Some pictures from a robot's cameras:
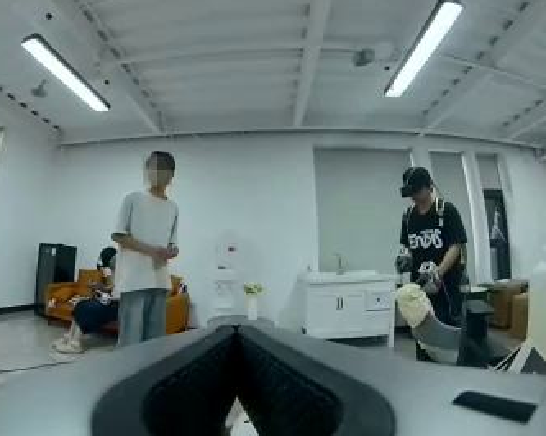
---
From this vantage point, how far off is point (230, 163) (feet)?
10.2 ft
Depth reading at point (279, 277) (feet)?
9.7 ft
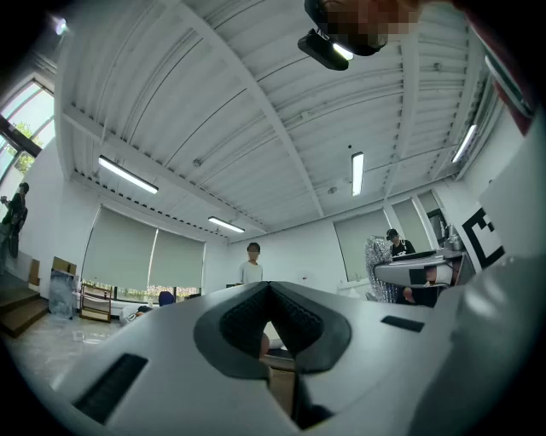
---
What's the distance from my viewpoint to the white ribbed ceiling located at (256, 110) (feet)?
4.0 ft
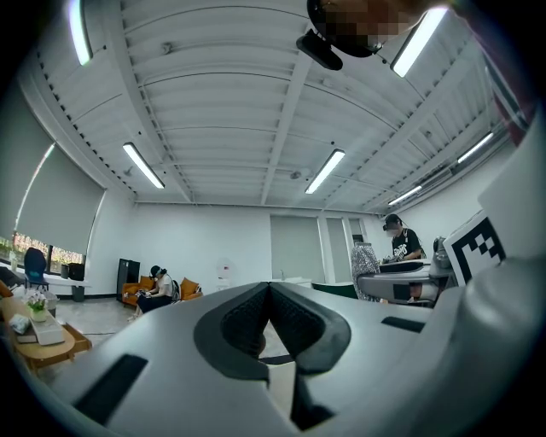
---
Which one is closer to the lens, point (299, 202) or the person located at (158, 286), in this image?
the person located at (158, 286)
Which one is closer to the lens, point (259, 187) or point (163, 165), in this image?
point (163, 165)
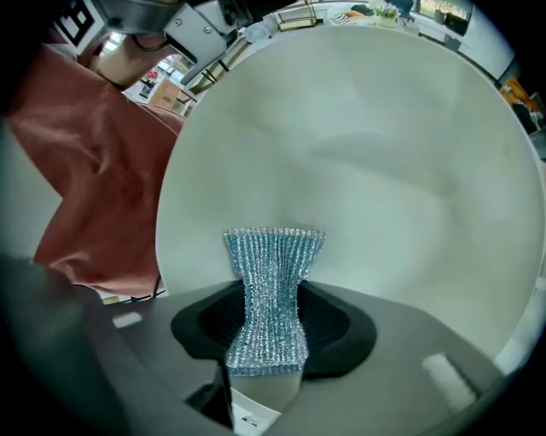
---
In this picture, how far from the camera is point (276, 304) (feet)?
0.3 ft
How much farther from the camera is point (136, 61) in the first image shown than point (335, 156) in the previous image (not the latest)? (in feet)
0.9 ft
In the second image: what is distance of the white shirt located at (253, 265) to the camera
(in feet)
6.0 ft
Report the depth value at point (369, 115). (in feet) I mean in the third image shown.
3.9 ft
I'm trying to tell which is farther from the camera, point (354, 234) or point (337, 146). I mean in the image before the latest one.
point (354, 234)
